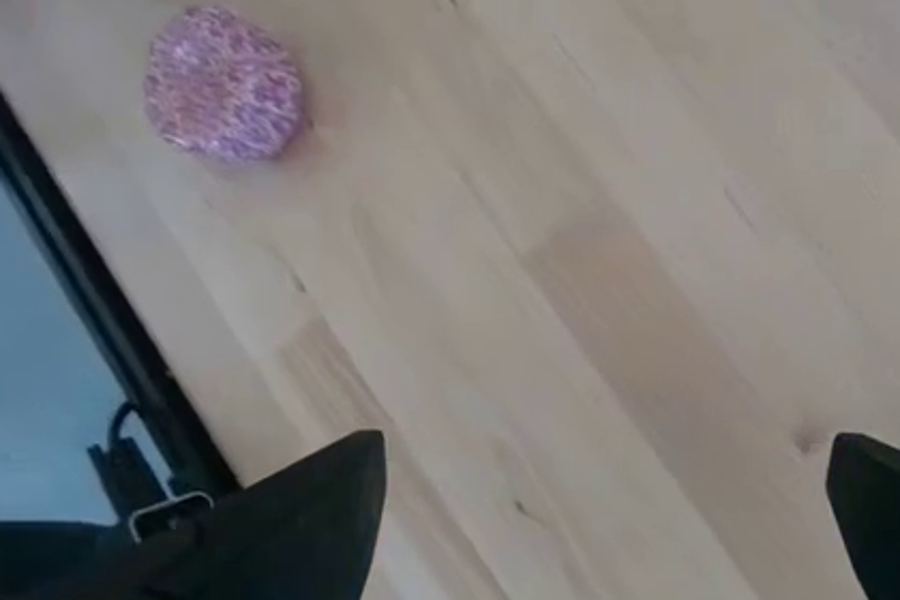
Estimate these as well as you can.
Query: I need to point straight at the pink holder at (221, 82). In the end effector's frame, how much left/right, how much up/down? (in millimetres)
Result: left 148 and up 58
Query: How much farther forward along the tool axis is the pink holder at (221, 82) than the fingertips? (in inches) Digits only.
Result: 8
